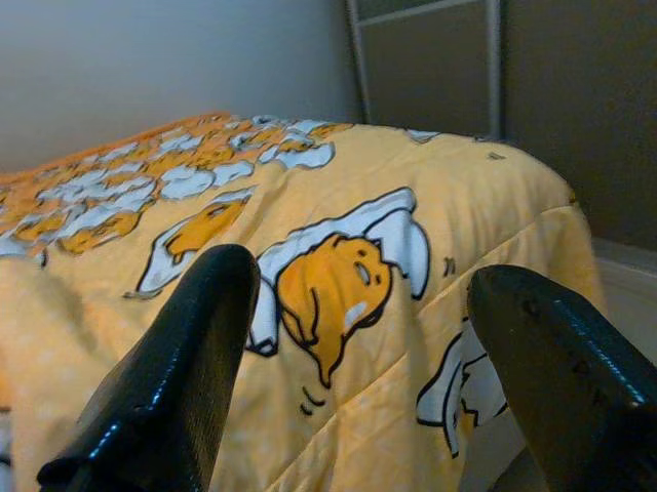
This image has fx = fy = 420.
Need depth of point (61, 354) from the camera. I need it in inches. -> Maybe 13.6 in.
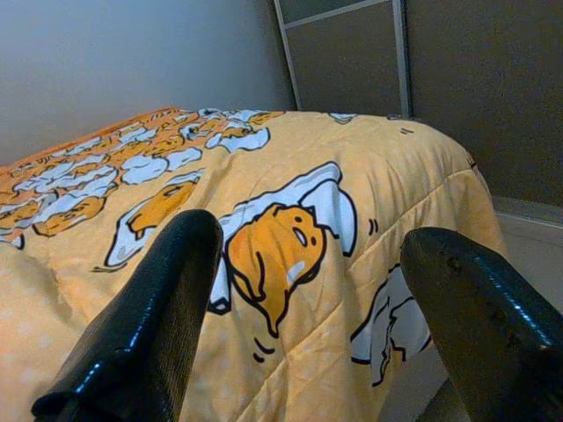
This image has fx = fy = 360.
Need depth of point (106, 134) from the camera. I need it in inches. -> Maybe 53.8 in.
